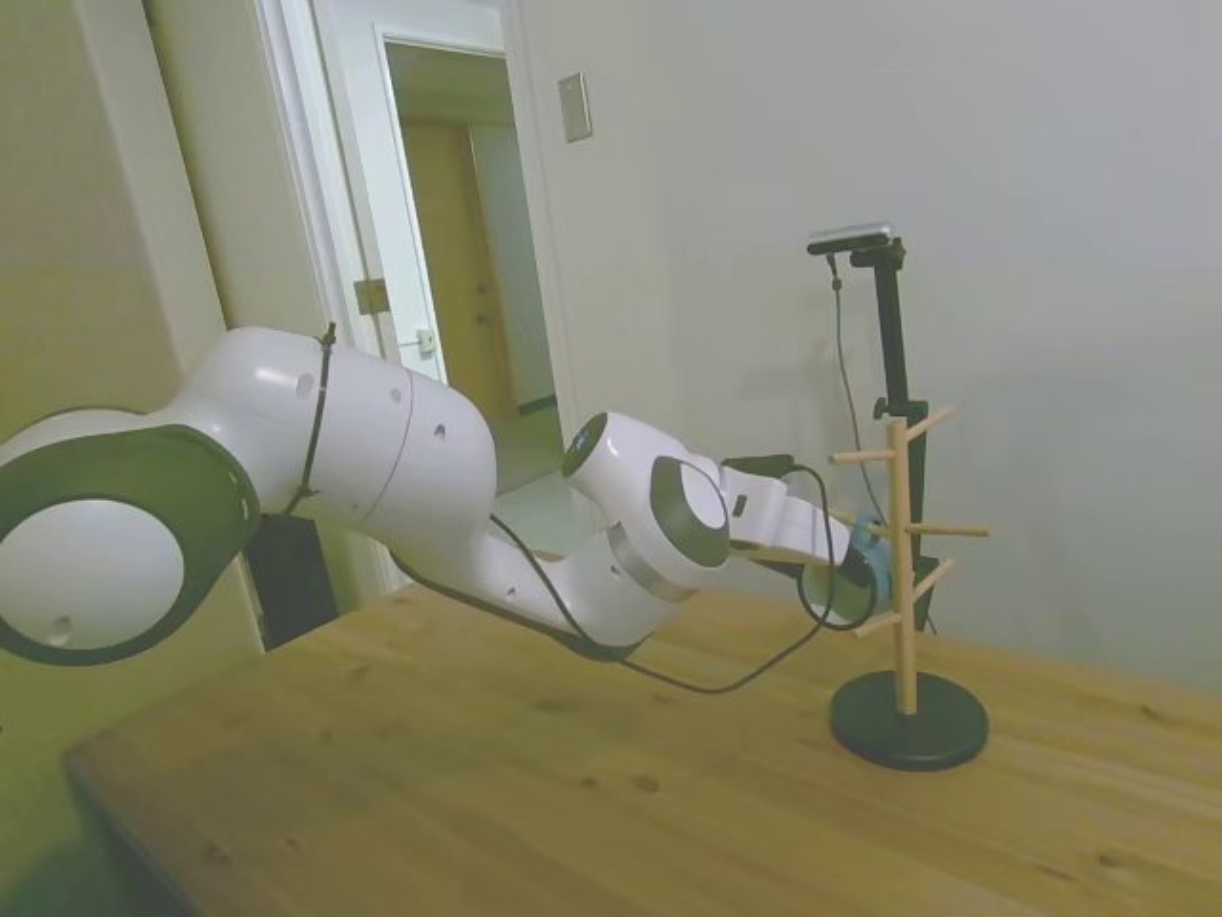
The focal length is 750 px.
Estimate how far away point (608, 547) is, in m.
0.612
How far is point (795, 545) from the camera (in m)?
0.664
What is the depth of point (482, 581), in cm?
64.8
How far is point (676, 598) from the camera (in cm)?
61.2
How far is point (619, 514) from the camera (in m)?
0.620
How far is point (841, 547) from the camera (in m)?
0.682
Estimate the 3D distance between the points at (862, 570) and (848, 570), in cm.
2.6
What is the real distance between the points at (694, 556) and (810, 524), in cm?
12.0
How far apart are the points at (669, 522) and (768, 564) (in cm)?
24.8
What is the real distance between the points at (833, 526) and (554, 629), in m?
0.273
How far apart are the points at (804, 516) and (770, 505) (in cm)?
3.5
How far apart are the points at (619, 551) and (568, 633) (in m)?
0.132
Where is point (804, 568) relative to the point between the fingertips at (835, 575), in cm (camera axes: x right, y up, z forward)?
-2.5, 0.4, 3.2
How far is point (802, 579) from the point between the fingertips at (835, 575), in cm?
4.2
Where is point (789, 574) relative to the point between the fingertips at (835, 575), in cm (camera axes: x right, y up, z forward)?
-4.6, -0.1, 1.9
